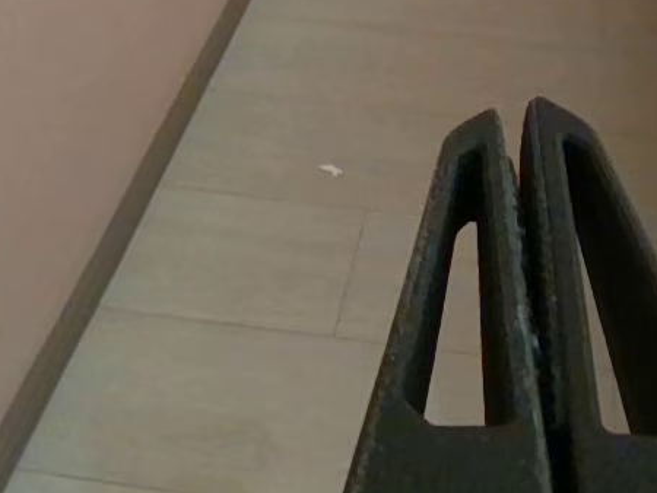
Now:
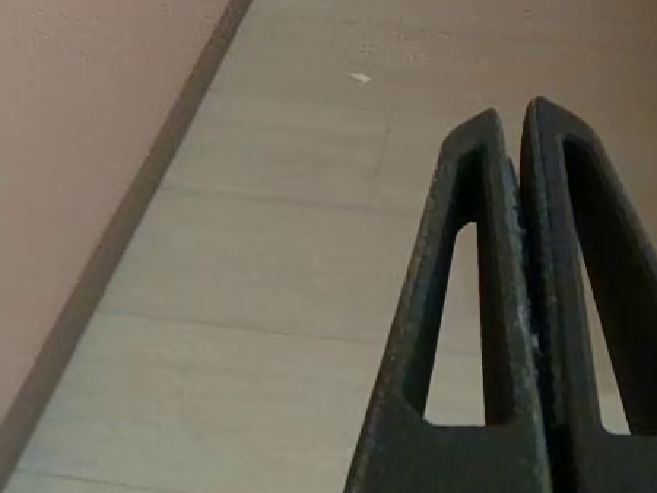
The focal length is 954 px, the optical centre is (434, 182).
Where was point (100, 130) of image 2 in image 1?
[17, 265]
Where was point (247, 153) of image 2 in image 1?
[200, 267]
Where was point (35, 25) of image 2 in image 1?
out of view
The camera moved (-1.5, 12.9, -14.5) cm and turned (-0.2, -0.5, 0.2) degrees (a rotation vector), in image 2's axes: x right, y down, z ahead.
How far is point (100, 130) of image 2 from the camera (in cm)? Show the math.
Match in image 1: (17, 265)
Lens distortion: small
Corrected for the turn = (17, 265) rotated by (0.2, 0.5, -0.2) degrees = (27, 263)
Parallax in y = 263 - 130 = 133 px
Pixels from centre = 263 - 182 = 81 px
Depth = (focal length * move down - pixels from centre * move ahead) / parallax = (954 * 12.9 - 81 * (-14.5)) / 133 = (12306.6 - (-1174.5)) / 133 = 13481.1 / 133 = 101.4 cm
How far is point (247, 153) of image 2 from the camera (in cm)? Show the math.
Match in image 1: (200, 267)
Lens distortion: small
Corrected for the turn = (200, 267) rotated by (0.2, 0.5, -0.2) degrees = (209, 264)
Parallax in y = 264 - 153 = 111 px
Pixels from centre = 264 - 182 = 82 px
Depth = (focal length * move down - pixels from centre * move ahead) / parallax = (954 * 12.9 - 82 * (-14.5)) / 111 = (12306.6 - (-1189)) / 111 = 13495.6 / 111 = 121.6 cm
